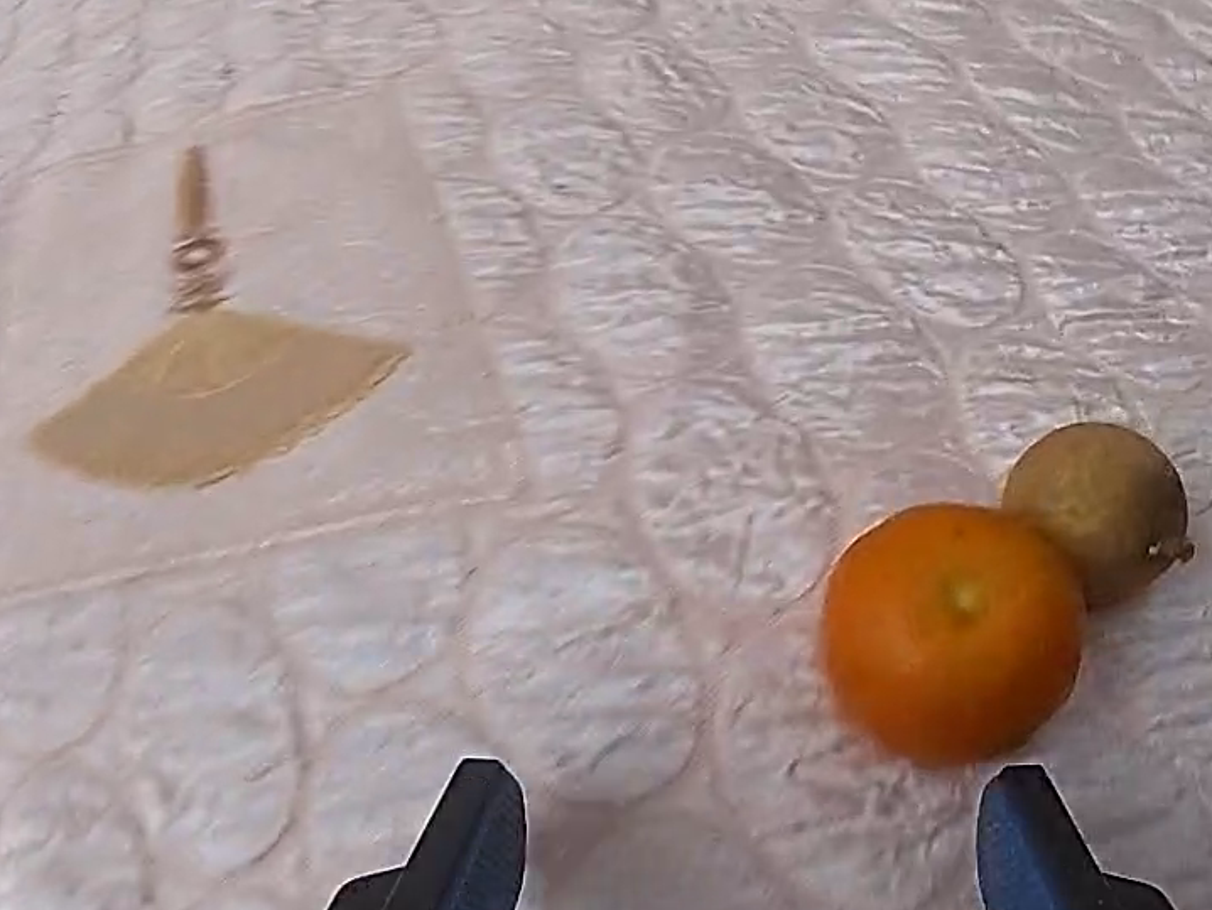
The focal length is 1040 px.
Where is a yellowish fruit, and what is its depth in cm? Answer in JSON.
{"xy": [1092, 487], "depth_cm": 13.6}
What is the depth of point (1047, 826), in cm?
10.4
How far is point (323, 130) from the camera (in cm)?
21.3
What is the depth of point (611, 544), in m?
0.156
